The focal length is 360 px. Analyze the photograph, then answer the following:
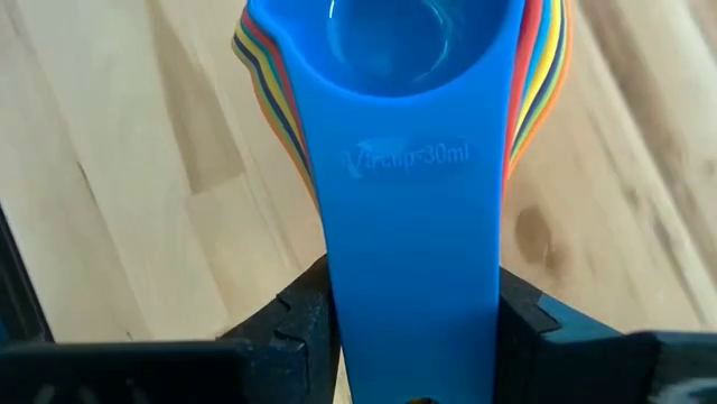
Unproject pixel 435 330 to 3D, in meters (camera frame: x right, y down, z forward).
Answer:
(0.015, 0.027, 0.076)

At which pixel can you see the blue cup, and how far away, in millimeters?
(385, 33), 77 millimeters

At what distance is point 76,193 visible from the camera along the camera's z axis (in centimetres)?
19.4

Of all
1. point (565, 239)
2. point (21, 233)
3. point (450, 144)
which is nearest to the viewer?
point (450, 144)

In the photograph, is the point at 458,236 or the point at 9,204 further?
the point at 9,204

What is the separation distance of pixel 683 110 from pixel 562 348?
0.180 metres

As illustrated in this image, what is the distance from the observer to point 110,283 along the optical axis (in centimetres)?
19.1

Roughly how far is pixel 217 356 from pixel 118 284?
0.648ft

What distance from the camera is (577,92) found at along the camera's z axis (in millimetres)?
174

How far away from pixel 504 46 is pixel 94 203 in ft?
0.703

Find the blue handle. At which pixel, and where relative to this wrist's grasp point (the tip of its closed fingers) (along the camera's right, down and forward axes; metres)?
[415, 293], offset (0.000, 0.000, -0.034)

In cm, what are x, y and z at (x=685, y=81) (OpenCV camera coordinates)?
(15.1, -5.7, 17.0)

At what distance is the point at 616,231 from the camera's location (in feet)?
0.564

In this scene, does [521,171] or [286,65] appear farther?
[521,171]

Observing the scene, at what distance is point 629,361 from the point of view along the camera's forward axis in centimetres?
4.1

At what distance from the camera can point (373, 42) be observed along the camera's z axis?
7.8cm

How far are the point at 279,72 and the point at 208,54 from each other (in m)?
0.137

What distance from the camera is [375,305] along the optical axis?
7.6 centimetres

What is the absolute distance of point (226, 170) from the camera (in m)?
0.187
